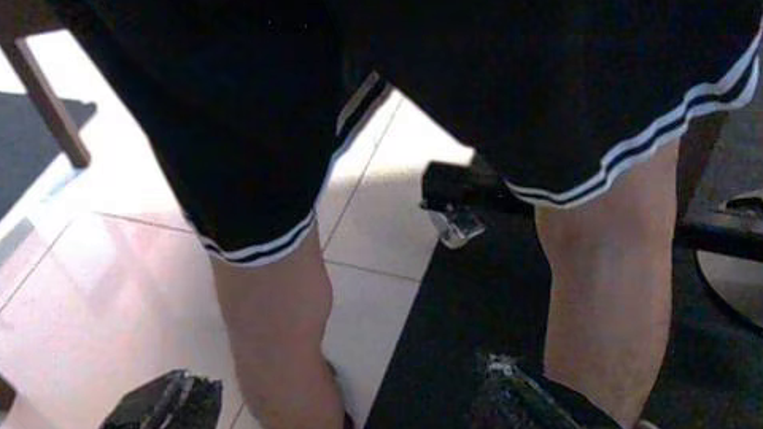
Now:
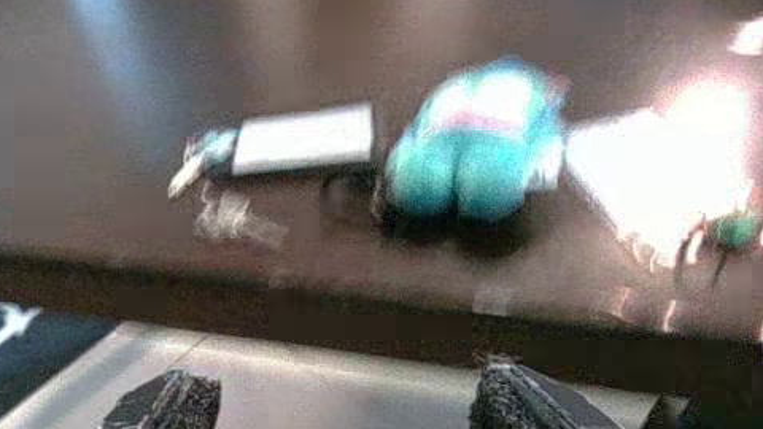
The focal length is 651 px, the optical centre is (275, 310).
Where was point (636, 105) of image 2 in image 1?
out of view
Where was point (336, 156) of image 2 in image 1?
out of view
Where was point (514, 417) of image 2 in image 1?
on the gripper
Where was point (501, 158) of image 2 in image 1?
out of view
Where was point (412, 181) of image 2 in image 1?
out of view
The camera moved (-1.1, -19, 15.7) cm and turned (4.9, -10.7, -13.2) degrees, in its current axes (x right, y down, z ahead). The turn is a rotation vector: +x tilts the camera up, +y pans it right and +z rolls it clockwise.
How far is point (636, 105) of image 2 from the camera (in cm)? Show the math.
In image 1: out of view, so can't triangulate
Estimated depth ≈ 33.5 cm
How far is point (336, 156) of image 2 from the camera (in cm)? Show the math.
In image 1: out of view, so can't triangulate
Estimated depth ≈ 34.4 cm
